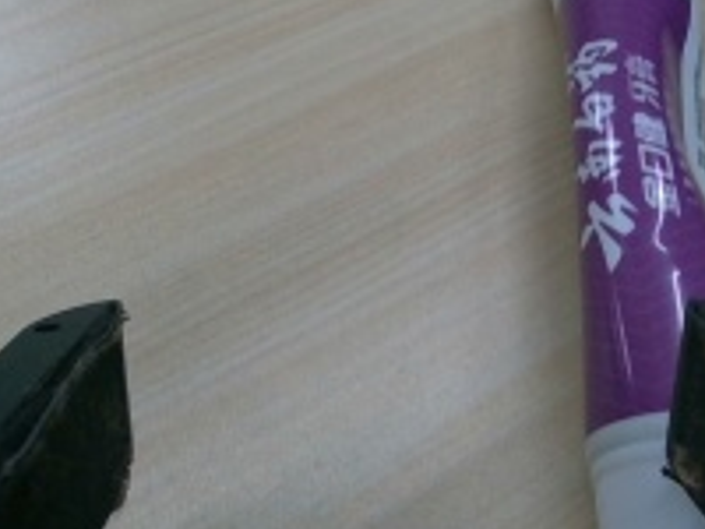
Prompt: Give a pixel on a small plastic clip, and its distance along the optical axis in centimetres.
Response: I can't tell, because I don't see any small plastic clip.

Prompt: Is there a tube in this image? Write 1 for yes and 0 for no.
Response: 1

